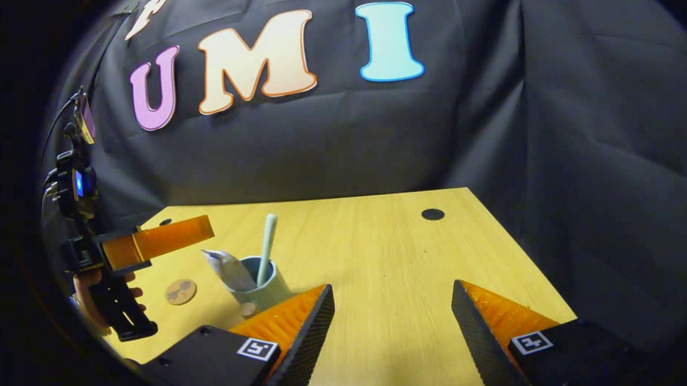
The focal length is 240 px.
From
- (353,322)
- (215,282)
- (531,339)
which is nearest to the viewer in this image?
(531,339)

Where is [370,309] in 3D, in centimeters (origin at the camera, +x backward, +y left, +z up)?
(-30.5, -3.1, -19.1)

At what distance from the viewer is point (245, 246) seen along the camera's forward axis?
50.3cm

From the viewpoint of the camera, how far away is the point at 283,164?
2.217 feet

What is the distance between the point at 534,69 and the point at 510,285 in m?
0.673

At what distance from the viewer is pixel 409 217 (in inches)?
21.09

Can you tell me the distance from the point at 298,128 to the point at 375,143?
0.710ft

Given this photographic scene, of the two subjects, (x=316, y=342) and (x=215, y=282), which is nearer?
(x=316, y=342)

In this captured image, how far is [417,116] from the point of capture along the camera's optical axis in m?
0.585

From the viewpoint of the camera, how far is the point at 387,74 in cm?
54.1

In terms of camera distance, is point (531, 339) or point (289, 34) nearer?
point (531, 339)

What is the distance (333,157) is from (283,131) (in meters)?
0.165

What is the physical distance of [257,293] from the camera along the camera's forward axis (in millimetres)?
254

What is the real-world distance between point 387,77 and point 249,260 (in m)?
0.561

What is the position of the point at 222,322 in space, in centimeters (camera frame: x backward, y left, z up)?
(-29.4, 21.2, -23.5)

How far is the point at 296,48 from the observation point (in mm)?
525

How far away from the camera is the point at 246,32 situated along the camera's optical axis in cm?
49.5
